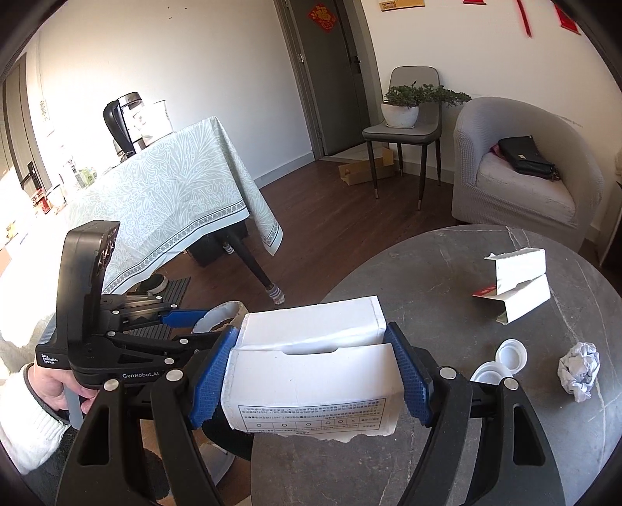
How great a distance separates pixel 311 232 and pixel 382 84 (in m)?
1.19

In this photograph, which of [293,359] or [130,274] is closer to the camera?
[293,359]

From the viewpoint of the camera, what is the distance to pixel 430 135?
3.220 ft

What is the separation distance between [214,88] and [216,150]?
4.841 feet

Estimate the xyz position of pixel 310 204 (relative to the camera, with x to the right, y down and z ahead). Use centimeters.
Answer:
(-0.1, -37.7, 154.1)

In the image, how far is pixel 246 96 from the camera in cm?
157.2

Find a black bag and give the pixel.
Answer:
[525,156]

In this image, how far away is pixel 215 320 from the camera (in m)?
0.21

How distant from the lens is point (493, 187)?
2.286 ft

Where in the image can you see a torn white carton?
(311, 374)

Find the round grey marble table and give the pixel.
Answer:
(376, 467)

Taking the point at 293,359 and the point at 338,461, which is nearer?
the point at 293,359

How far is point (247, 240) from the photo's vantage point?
1.38 m

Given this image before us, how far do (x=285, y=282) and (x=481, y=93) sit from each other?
153.1 centimetres

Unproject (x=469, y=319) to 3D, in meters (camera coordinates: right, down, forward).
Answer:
(0.147, 0.053, 0.182)

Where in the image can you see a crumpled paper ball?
(579, 370)

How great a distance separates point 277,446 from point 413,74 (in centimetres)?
170.9

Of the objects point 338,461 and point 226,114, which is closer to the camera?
point 338,461

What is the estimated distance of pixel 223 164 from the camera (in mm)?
524

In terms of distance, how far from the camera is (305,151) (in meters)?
2.18

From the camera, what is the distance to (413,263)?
0.25 meters

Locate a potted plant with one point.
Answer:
(404, 105)
